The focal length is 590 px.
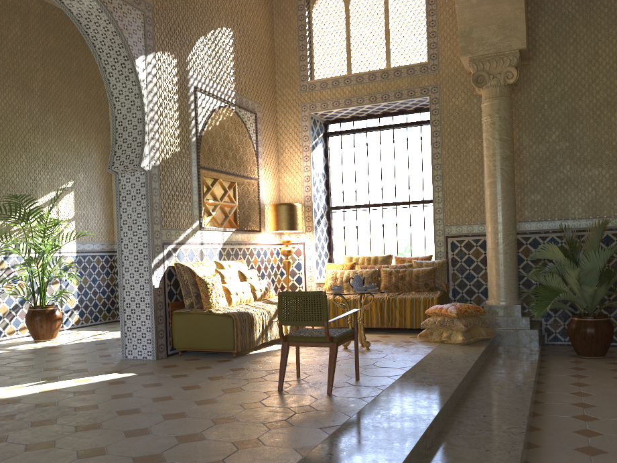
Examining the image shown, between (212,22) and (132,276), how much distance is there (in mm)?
5402

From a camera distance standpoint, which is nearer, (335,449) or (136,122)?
(335,449)

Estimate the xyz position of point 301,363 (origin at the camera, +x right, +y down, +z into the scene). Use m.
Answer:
(-0.11, 2.00, 8.90)

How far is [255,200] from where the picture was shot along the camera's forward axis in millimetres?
13266

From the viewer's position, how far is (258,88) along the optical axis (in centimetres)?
1361

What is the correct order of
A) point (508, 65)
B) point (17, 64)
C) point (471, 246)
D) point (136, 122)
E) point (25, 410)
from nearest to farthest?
point (25, 410)
point (136, 122)
point (508, 65)
point (471, 246)
point (17, 64)

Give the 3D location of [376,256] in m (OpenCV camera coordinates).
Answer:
(1.52, 0.55, 13.20)

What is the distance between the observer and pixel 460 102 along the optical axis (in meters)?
12.7

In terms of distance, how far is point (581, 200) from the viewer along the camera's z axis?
11.8 metres

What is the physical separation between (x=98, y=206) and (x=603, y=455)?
13557 mm

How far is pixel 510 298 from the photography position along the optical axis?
1140 centimetres

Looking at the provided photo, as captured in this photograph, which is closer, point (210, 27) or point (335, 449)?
point (335, 449)

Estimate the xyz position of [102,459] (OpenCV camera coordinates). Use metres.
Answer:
(-1.71, 1.89, 4.82)

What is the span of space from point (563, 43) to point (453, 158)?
3.03m

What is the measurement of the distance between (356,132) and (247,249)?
4230 millimetres

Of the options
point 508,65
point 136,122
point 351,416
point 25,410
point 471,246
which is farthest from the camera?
point 471,246

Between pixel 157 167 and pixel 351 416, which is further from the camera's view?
pixel 157 167

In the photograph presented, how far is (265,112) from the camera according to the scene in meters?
13.9

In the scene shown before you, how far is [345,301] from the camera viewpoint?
10144 mm

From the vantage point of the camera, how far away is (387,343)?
1056 centimetres

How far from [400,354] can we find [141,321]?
4271 millimetres

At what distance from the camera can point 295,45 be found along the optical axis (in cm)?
1427

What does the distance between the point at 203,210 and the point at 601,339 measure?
7598mm
